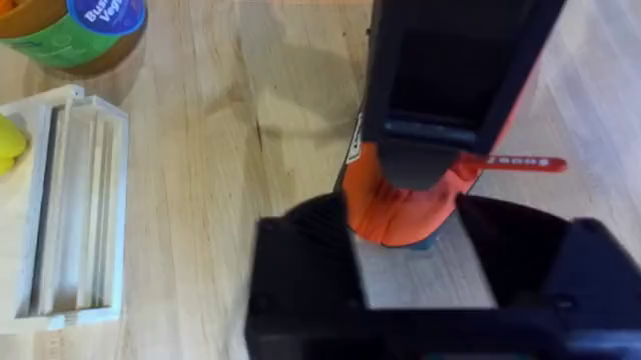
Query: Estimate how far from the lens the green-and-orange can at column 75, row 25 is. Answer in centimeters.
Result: Estimated at 30.0 centimeters.
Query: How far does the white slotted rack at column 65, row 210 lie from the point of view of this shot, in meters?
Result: Depth: 0.294 meters.
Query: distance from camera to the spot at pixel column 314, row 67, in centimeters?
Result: 31.8 centimeters, roughly.
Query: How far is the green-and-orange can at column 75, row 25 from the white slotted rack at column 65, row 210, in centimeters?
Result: Approximately 15.2 centimeters.
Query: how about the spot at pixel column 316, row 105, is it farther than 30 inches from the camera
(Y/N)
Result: N.
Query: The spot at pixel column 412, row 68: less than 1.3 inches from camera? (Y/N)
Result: N.
